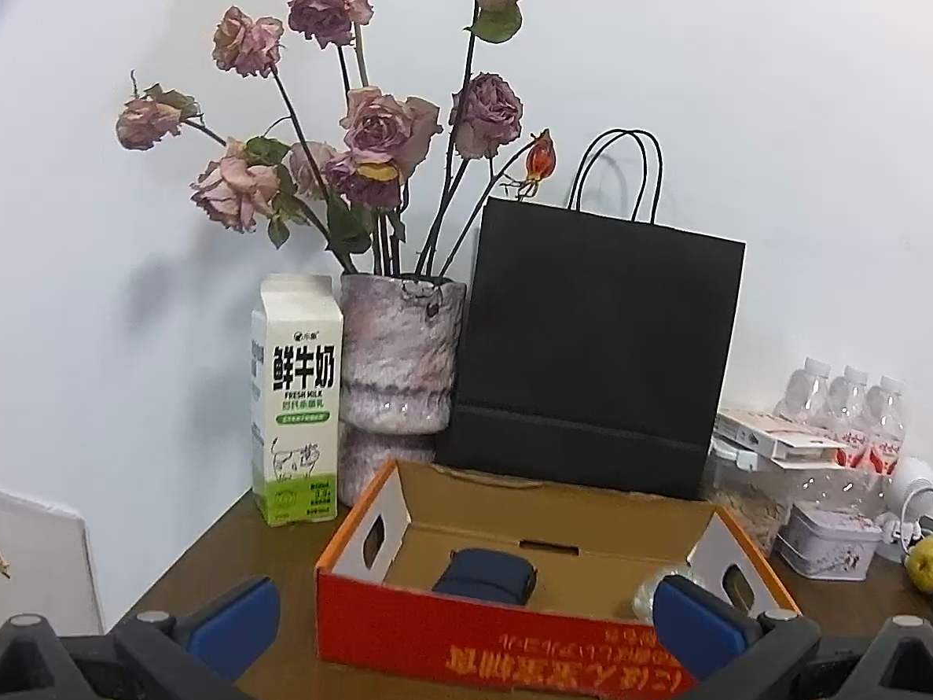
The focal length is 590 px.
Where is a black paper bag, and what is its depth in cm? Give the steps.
Pixel: (598, 325)
Edge pixels: (567, 482), (616, 219)
Size in pixels = sqrt((616 - 567)^2 + (482 - 219)^2) = 268 px
True size: about 25.4 cm
Distance = focal length * true size / size in pixels = 590 * 25.4 / 268 = 55.9 cm
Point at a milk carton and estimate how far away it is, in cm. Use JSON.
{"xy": [297, 322], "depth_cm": 49.2}
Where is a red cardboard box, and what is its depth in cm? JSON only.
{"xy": [594, 545], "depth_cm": 55.6}
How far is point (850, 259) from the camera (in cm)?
57.9
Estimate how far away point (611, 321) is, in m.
0.523
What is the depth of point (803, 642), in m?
0.081
